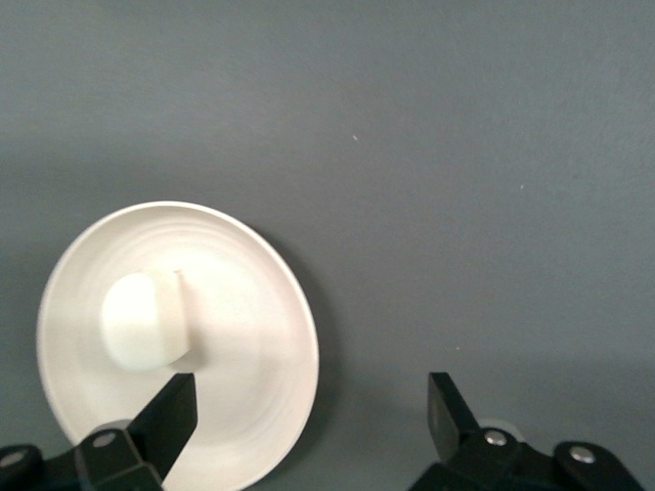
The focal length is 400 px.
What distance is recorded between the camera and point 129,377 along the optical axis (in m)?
0.29

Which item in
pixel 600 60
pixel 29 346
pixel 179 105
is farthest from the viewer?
pixel 29 346

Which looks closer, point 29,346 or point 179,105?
point 179,105

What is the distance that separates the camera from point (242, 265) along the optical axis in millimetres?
271

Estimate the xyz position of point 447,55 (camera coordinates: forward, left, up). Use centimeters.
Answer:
(24.8, -7.4, 12.1)

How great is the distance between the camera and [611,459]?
0.308 feet

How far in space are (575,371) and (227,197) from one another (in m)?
0.25

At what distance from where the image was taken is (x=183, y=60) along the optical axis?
10.81 inches

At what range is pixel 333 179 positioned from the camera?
263 millimetres

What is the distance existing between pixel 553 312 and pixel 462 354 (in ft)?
0.20

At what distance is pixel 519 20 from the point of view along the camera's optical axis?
0.24 m

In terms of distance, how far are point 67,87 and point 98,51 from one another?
1.42 inches

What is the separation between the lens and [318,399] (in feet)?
0.89

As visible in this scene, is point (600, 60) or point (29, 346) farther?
point (29, 346)

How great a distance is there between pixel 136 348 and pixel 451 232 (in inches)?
8.34

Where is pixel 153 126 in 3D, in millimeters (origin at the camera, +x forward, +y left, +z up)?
(280, 126, 86)

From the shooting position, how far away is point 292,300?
0.26 meters

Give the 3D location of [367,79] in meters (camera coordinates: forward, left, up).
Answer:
(0.256, -0.025, 0.109)

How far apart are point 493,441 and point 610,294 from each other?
191 mm

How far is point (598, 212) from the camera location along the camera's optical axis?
240 mm

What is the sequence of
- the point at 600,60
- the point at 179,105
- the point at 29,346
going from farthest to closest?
the point at 29,346 → the point at 179,105 → the point at 600,60

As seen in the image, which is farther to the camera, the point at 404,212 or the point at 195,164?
the point at 195,164

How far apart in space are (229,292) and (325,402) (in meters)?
0.10
